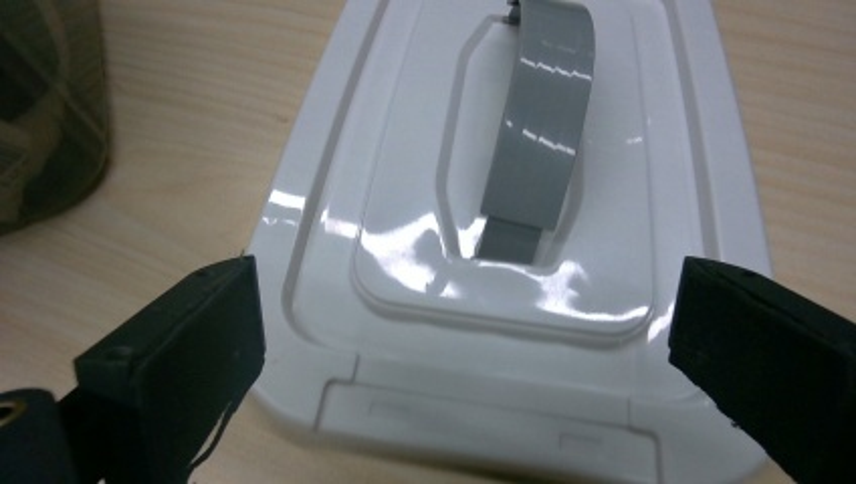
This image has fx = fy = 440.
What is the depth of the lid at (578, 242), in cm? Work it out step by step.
True span ≈ 17.4 cm
Endpoints: (251, 242), (766, 242)
Span in pixels = 766 - 251 = 515 px
Depth = focal length · true span / span in pixels = 440 · 17.4 / 515 = 14.9 cm
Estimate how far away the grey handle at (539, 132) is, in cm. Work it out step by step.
True span ≈ 2.4 cm
Endpoints: (501, 125), (580, 141)
Span in pixels = √((580 - 501)² + (141 - 125)²) = 81 px
Depth = focal length · true span / span in pixels = 440 · 2.4 / 81 = 13.0 cm
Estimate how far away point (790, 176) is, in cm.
16.9
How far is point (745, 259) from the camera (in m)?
0.143
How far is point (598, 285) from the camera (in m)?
0.141
